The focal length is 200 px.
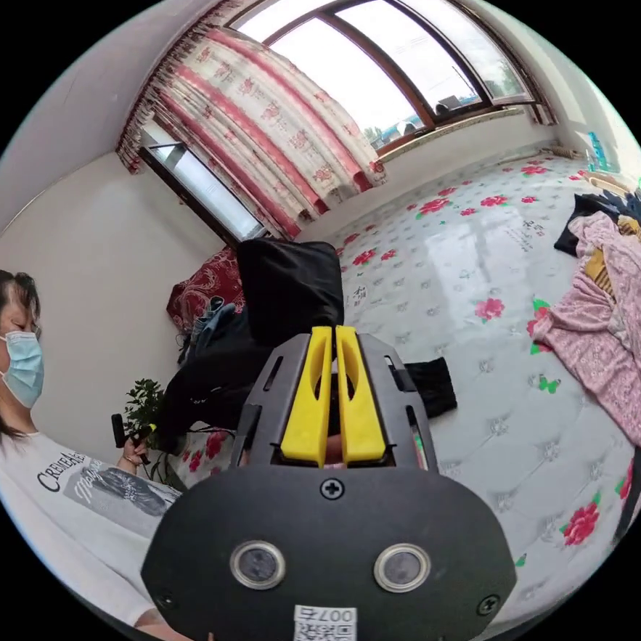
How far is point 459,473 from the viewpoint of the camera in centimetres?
22.4

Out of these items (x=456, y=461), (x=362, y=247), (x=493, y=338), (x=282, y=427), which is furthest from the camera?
(x=362, y=247)

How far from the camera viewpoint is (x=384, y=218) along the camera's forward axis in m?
1.231

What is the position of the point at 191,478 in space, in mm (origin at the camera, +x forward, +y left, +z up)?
(649, 607, -718)

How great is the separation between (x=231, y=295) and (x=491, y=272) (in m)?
1.461

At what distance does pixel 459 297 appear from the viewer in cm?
47.3

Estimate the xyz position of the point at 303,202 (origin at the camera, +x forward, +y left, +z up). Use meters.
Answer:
(1.389, 0.128, 0.888)

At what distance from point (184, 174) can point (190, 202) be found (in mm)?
541

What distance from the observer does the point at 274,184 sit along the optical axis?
4.395 feet

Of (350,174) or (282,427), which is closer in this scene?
(282,427)

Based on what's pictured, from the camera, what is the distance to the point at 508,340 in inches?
12.26

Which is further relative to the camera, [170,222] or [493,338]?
[170,222]

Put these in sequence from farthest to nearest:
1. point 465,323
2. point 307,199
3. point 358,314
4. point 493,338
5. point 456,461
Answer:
point 307,199 > point 358,314 > point 465,323 > point 493,338 > point 456,461

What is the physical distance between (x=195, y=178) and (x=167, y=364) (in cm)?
162.3

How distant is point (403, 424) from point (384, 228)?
1268mm

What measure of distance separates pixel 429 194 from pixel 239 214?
1.576 meters

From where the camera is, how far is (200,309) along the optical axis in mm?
1195

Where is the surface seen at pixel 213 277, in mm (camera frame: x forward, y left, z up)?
(1329, 762, 312)

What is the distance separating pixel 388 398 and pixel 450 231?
0.891 meters

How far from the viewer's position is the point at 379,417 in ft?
0.214

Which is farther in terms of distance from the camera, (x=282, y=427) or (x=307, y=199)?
(x=307, y=199)

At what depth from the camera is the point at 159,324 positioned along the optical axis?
1267 mm

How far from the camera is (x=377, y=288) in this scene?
2.480ft
